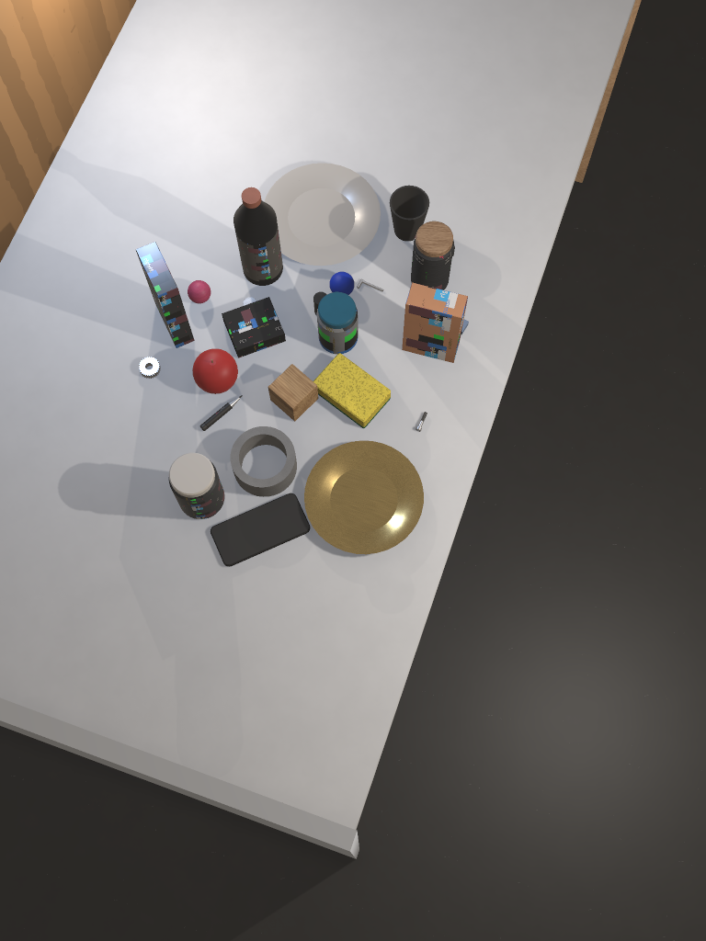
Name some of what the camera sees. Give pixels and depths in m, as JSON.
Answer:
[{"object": "plate", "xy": [324, 213], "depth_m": 1.976}]

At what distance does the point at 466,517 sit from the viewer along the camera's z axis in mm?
2535

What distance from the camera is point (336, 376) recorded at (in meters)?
1.84

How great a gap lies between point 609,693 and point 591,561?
29.1 cm

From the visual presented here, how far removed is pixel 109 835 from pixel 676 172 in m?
2.07

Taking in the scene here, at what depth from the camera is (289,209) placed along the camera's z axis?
1979 millimetres

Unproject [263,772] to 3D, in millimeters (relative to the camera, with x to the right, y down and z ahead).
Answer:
(-133, 448, 1663)

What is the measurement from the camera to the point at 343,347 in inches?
73.29

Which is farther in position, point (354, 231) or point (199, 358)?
point (354, 231)

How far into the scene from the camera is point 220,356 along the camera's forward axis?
181.7 cm

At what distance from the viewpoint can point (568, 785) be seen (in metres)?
2.34

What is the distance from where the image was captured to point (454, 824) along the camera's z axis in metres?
2.31

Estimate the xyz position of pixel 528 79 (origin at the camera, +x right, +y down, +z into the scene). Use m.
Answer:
(0.324, -0.723, 2.072)

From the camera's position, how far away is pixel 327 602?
1.75 metres

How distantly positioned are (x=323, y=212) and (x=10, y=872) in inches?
57.66

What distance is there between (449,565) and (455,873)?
2.118 ft

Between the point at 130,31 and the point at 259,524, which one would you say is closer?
the point at 259,524

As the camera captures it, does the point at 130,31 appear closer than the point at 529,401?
Yes
